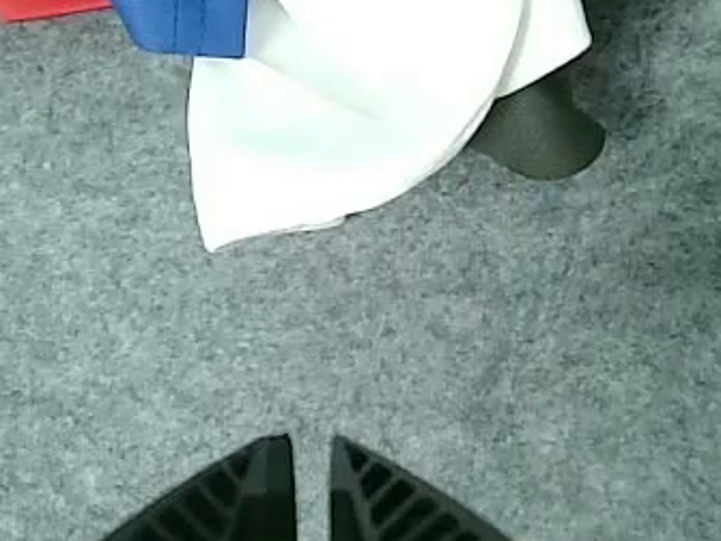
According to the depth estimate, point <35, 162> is 10.7 inches from the camera.
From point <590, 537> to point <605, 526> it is 0.2 inches.
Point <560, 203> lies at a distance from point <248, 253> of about 3.2 inches.
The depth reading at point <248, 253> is 10.1 inches.
